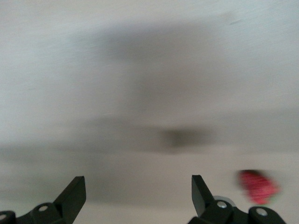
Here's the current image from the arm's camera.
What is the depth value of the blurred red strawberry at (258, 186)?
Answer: 19.4 cm
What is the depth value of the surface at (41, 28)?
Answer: 19.7 cm
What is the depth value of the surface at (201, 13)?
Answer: 15.6 cm
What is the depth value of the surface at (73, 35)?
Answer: 19.2 cm
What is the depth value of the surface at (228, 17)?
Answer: 15.3 cm
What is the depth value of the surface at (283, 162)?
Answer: 19.6 cm
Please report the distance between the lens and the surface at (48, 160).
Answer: 28.7 cm
